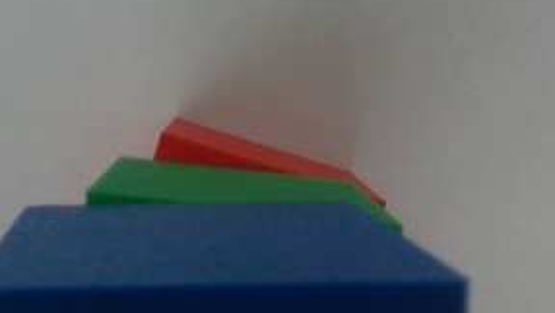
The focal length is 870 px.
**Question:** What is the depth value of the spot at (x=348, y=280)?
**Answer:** Approximately 3.9 in.

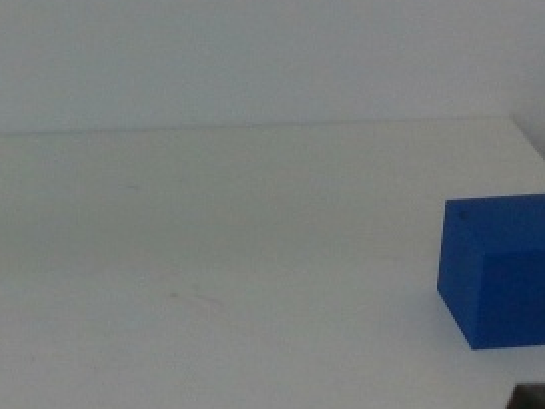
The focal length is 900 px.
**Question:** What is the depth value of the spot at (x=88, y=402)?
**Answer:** Approximately 14.7 in.

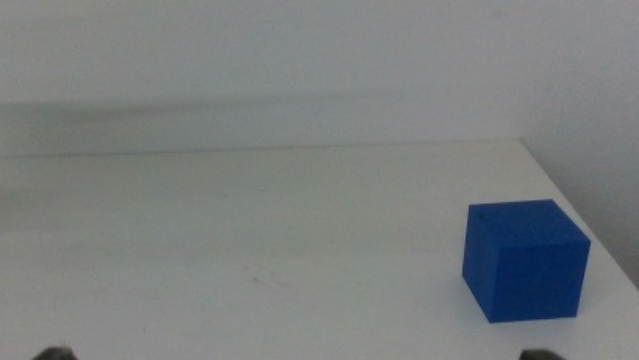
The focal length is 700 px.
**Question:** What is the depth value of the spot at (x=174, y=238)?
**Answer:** Approximately 19.6 in.

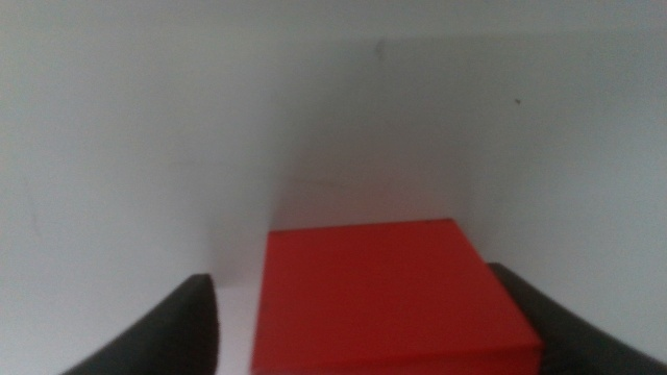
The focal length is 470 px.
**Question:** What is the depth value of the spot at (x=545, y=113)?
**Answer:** Approximately 4.8 in.

